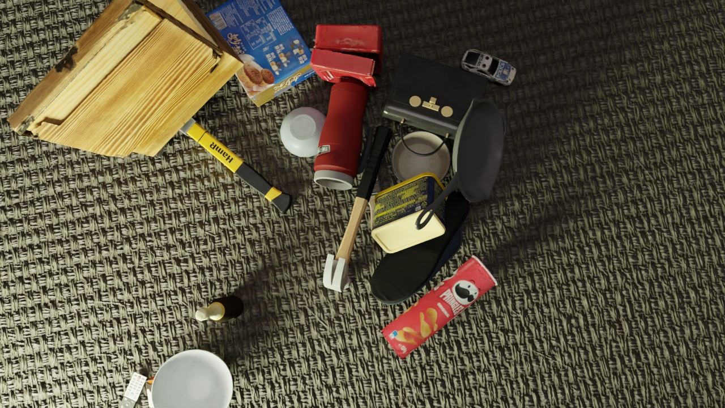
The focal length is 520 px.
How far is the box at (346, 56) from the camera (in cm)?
100.6
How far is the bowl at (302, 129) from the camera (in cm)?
106.1
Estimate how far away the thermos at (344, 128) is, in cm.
103.2
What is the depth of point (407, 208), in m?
0.930
